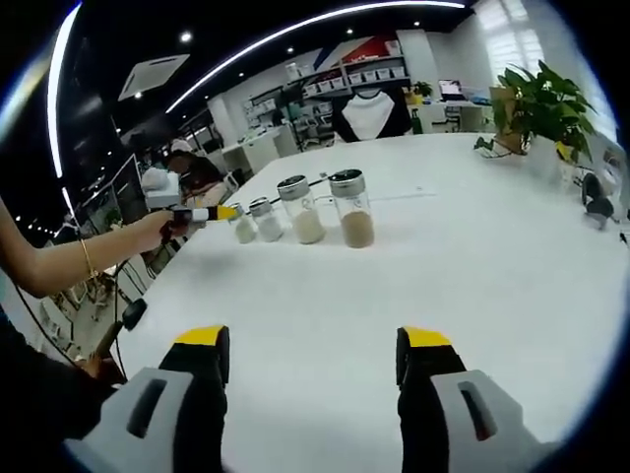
Quick one: depth of the white table @ 472,266?
Roughly 23.3 centimeters
Determine the distance from the white table @ 472,266 to the spot at pixel 265,230.
Roughly 39.3 centimeters
Tell me how far into the scene the spot at pixel 304,277 sits, measured from the camera.
Roughly 33.4 centimeters
How long would a straight line from the spot at pixel 160,340 to the spot at pixel 239,157 be?
Roughly 370.0 centimeters
Need depth of the spot at pixel 220,214 from the camera.
Roughly 38.1 centimeters
Tell me: the spot at pixel 160,340 or the spot at pixel 147,322, which is nearer the camera?
The spot at pixel 160,340
Between the spot at pixel 239,157 and the spot at pixel 265,230, what's closest to the camera?
The spot at pixel 265,230
Can you tell how far the spot at pixel 365,63 is from the camera?
Roughly 329.4 centimeters
